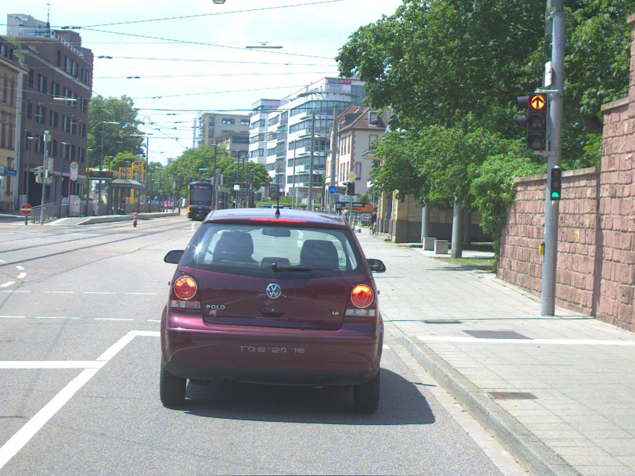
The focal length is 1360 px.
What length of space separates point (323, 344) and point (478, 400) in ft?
4.98

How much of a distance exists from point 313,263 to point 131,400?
169 centimetres

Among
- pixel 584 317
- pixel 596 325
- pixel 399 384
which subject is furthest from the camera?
pixel 584 317

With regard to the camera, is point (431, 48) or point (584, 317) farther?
point (431, 48)

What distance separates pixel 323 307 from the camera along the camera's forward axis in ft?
31.1

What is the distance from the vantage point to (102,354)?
12.8 meters

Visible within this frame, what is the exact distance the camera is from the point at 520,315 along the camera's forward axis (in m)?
19.3

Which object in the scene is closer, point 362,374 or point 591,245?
point 362,374

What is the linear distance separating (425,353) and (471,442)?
5.10 meters

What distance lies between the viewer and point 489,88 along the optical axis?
3547 centimetres

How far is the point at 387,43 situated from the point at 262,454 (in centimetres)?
2331

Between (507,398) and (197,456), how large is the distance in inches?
119

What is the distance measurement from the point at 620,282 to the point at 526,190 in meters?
7.80

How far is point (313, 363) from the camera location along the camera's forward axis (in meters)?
9.42

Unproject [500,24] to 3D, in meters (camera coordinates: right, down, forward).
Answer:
(3.87, -4.48, 28.71)

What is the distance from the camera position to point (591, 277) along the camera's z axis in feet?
66.3

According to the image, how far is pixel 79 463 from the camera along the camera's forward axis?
25.8 ft

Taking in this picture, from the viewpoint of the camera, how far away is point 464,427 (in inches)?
377

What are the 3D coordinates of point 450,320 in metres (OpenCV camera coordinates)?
(1.83, 1.13, 18.75)

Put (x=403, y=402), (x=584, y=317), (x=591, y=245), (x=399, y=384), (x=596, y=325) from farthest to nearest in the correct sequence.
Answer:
(x=591, y=245), (x=584, y=317), (x=596, y=325), (x=399, y=384), (x=403, y=402)

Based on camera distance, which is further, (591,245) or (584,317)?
(591,245)

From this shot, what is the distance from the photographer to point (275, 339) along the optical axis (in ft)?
30.9

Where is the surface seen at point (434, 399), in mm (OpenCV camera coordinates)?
(952, 1302, 11056)
